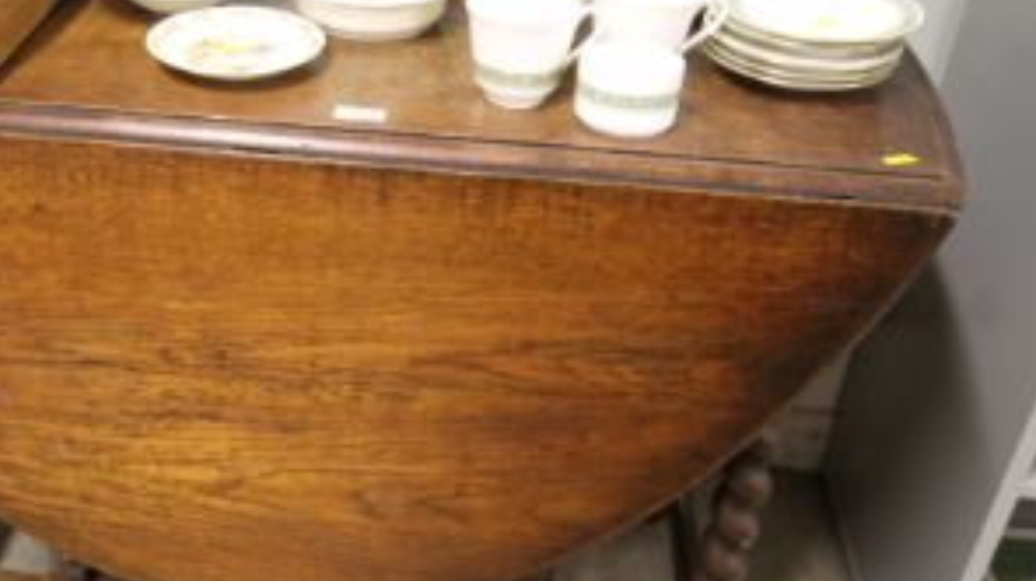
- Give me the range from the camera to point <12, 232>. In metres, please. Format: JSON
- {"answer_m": 1.42}
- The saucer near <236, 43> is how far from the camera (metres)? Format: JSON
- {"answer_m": 1.47}
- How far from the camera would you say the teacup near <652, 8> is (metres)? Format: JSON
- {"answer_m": 1.40}
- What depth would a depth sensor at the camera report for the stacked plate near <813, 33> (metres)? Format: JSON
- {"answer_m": 1.41}
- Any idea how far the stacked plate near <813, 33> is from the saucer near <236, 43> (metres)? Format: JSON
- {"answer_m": 0.49}
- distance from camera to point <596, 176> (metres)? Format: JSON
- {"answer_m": 1.33}
